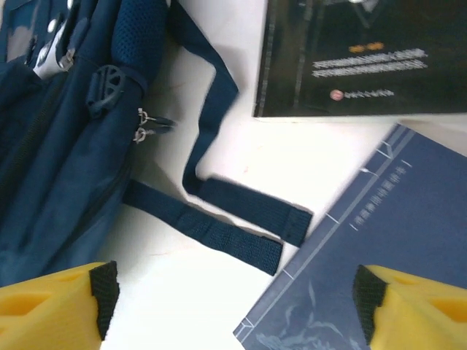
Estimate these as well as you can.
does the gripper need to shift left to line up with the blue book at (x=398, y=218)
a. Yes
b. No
b.
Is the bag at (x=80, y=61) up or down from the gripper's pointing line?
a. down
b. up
b.
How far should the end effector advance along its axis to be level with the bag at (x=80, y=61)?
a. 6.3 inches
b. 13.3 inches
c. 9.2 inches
a.
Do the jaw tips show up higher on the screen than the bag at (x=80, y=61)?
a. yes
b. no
b.
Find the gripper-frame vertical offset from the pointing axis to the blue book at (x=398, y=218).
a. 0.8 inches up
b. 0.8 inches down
b.
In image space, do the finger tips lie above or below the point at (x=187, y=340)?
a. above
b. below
a.
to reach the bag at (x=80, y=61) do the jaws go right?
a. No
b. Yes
a.
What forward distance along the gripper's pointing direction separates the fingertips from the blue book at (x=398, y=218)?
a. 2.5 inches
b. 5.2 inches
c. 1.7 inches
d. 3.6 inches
a.
